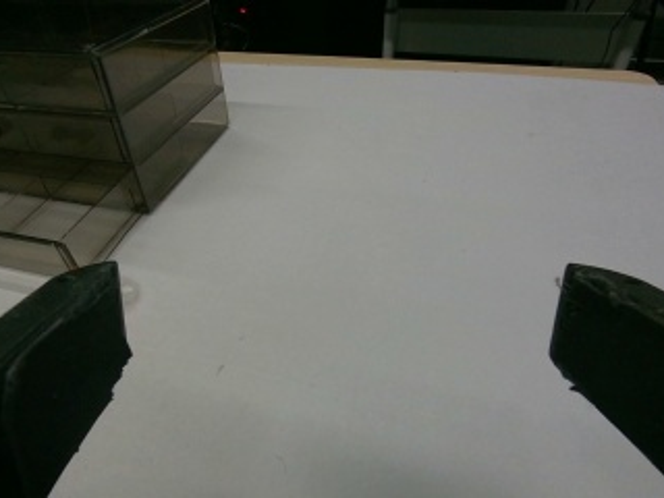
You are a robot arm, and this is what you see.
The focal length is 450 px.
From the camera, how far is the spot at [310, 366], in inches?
8.0 in.

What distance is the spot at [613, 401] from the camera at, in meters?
0.081 m.

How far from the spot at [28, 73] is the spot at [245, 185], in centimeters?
14.5 cm.

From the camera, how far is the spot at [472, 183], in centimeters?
31.2 cm.

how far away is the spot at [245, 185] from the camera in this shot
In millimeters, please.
315 mm.

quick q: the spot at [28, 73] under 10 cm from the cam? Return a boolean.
False

